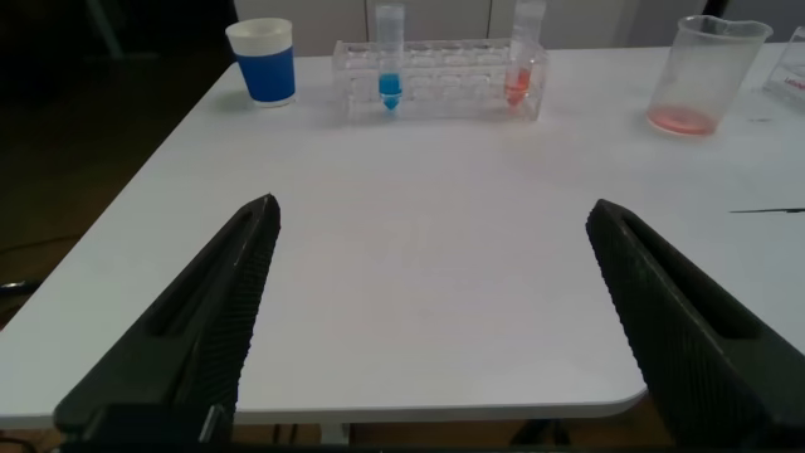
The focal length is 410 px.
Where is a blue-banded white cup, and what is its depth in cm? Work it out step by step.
Location: (260, 42)
Edge pixels: (239, 64), (291, 60)
Span in the image = sqrt((291 - 239)^2 + (64 - 60)^2) = 52 px
Physical span ≈ 6.3 cm
Distance = focal length * physical span / span in the image = 410 * 6.3 / 52 = 49.7 cm
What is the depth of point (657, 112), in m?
0.458
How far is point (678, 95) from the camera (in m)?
0.429
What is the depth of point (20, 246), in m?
1.479
